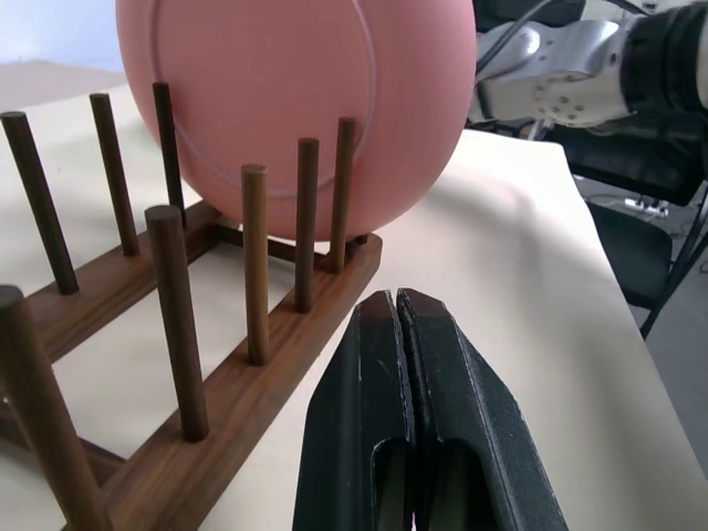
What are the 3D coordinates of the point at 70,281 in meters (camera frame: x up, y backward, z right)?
(-0.006, -0.189, -0.122)

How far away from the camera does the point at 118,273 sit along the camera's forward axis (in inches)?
8.23

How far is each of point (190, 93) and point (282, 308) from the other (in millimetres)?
117

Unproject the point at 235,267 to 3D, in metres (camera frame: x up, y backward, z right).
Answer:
(0.000, -0.255, -0.068)

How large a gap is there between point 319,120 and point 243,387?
0.390 ft

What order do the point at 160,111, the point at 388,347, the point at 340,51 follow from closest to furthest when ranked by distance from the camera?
1. the point at 388,347
2. the point at 340,51
3. the point at 160,111

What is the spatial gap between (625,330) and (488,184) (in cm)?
21.4

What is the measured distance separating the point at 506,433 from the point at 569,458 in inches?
5.28

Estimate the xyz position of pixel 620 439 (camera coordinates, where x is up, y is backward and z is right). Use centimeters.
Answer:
(-7.2, -18.0, 11.1)

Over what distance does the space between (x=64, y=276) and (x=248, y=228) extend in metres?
0.106

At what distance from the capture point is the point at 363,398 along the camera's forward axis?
0.209 ft

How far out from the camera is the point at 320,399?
0.068 metres

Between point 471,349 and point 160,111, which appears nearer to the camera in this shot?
point 471,349

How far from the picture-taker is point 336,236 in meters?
0.213

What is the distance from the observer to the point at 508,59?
324mm

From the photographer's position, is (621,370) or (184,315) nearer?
(184,315)

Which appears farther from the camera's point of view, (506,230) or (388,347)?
(506,230)

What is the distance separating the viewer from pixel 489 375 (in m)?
0.070

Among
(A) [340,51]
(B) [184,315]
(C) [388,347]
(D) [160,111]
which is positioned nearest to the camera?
(C) [388,347]

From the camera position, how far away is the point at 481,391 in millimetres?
67

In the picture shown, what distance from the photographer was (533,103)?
329 mm

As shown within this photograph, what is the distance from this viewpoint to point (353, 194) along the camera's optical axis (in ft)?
0.686
